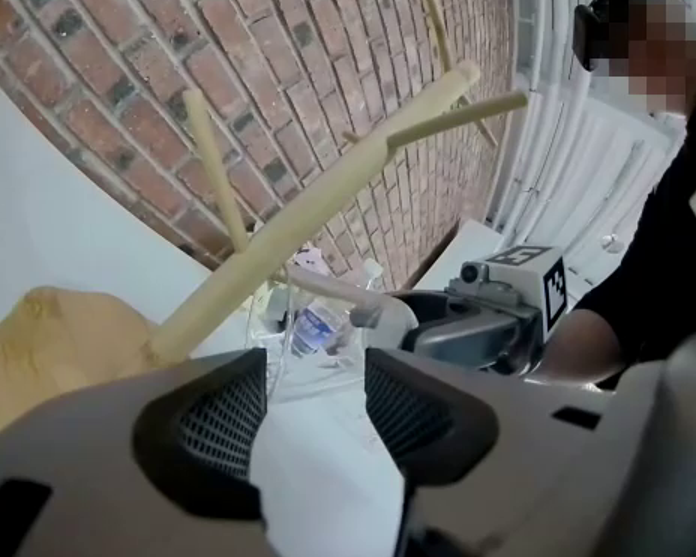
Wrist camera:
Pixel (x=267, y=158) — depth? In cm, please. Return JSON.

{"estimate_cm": 35.8}

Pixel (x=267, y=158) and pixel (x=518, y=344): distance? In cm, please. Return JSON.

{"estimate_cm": 43.9}

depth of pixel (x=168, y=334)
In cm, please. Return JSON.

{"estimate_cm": 8.6}

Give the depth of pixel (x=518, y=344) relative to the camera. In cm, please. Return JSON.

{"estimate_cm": 16.7}

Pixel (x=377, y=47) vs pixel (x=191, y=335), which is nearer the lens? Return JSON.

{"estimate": "pixel (x=191, y=335)"}

